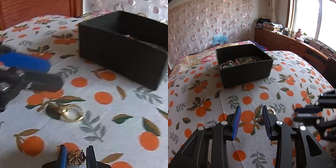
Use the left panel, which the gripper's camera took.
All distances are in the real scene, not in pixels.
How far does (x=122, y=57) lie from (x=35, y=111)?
0.408 feet

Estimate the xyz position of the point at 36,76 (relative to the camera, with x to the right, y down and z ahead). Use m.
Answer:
(-0.041, -0.007, 0.134)

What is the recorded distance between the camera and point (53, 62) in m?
0.241

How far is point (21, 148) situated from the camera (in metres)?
0.131

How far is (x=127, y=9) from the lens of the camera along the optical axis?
6.366 feet

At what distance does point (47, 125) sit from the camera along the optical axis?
0.152m

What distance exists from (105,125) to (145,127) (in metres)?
0.042

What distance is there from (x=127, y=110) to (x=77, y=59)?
0.119m

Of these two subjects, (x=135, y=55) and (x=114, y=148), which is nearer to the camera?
(x=114, y=148)

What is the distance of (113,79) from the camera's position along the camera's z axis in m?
0.208

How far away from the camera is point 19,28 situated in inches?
15.15

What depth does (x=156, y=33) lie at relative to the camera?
0.262 m

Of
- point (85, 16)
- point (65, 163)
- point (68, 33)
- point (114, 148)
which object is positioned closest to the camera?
point (65, 163)

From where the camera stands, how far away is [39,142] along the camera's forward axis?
5.38 inches

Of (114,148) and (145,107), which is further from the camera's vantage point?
(145,107)

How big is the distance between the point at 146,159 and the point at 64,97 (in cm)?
11.2

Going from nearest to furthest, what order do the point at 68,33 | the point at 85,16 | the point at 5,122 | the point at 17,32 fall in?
the point at 5,122 < the point at 68,33 < the point at 17,32 < the point at 85,16

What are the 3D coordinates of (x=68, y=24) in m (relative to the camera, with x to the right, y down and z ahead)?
(-0.036, -0.152, 0.383)

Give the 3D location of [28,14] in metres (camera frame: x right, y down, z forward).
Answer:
(-0.366, -0.494, 0.983)

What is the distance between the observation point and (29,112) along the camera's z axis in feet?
0.542

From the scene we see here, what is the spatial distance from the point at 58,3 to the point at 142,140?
50.47 inches

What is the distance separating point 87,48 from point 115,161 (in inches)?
6.25

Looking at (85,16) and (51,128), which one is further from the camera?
(85,16)
